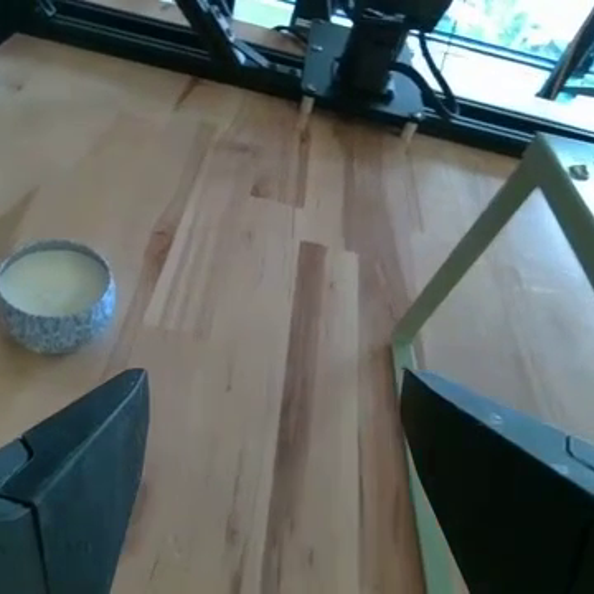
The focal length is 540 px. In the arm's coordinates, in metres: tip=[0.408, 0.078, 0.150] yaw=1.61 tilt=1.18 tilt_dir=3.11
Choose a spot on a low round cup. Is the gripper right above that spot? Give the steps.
Low round cup: pixel (53, 335)
Spot straight below the gripper: below the image
Error right in the image ≈ -0.085 m
Error up in the image ≈ 0.115 m
Image right, in the arm's axes = (cos(yaw), sin(yaw)) = (cos(1.61), sin(1.61)) = (-0.039, 0.999)
Image up, in the arm's axes = (-sin(yaw), cos(yaw)) = (-0.999, -0.039)
Move = error right * image right + error up * image up = -0.085 * (-0.039, 0.999) + 0.115 * (-0.999, -0.039) = (-0.112, -0.089) m
New position = tip + move = (0.408, 0.078) + (-0.112, -0.089) = (0.296, -0.011) m
Length of the move = sqrt((-0.112)^2 + (-0.089)^2) = 0.143 m
Lined up (within 0.02 m)? 0.143 >= 0.02, so no
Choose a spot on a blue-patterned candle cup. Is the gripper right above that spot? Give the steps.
Blue-patterned candle cup: pixel (53, 282)
Spot straight below the gripper: below the image
Error right in the image ≈ -0.091 m
Error up in the image ≈ 0.147 m
Image right, in the arm's axes = (cos(yaw), sin(yaw)) = (cos(1.61), sin(1.61)) = (-0.039, 0.999)
Image up, in the arm's axes = (-sin(yaw), cos(yaw)) = (-0.999, -0.039)
Move = error right * image right + error up * image up = -0.091 * (-0.039, 0.999) + 0.147 * (-0.999, -0.039) = (-0.143, -0.097) m
New position = tip + move = (0.408, 0.078) + (-0.143, -0.097) = (0.265, -0.019) m
Length of the move = sqrt((-0.143)^2 + (-0.097)^2) = 0.173 m
Lined up (within 0.02 m)? 0.173 >= 0.02, so no
